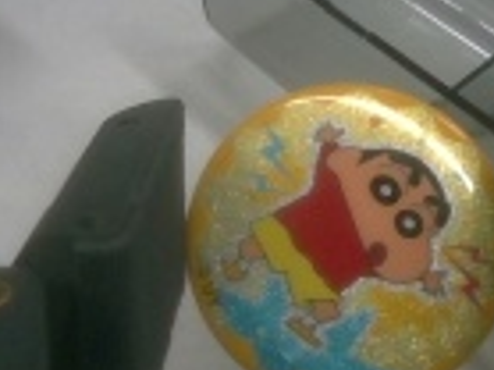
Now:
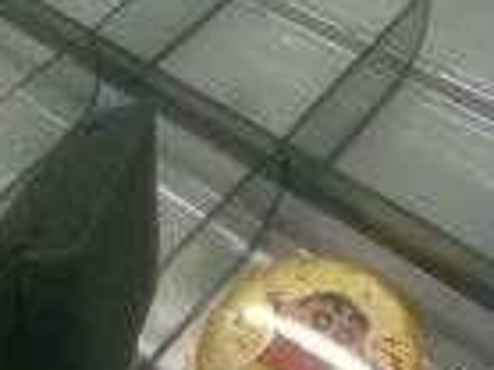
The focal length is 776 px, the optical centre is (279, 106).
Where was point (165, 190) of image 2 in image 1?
out of view
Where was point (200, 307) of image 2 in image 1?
out of view
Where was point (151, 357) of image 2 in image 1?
out of view
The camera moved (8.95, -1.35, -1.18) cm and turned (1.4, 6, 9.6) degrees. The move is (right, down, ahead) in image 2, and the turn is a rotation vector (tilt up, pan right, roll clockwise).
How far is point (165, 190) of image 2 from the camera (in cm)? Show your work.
Same point in image 1: out of view, so can't triangulate
Estimated depth ~ 18.5 cm
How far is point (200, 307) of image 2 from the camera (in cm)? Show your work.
Same point in image 1: out of view, so can't triangulate
Estimated depth ~ 16.5 cm
